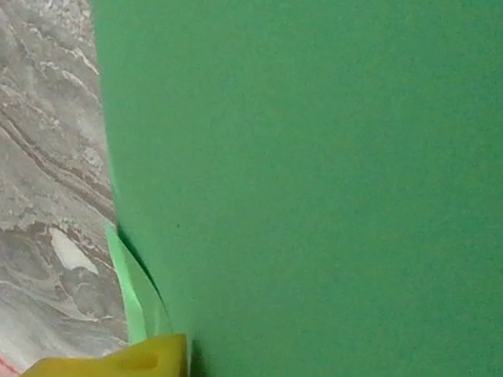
Only counting the approach direction, the green paper at pixel [148, 321] is forward of the fingertip plane by 3.5 cm.
To aim the arm at the green sheet at pixel [366, 28], jog it 2.0 cm right and 5.7 cm up.
With respect to the gripper tips, the lateral displacement of the green paper at pixel [148, 321] is 1.3 cm left.
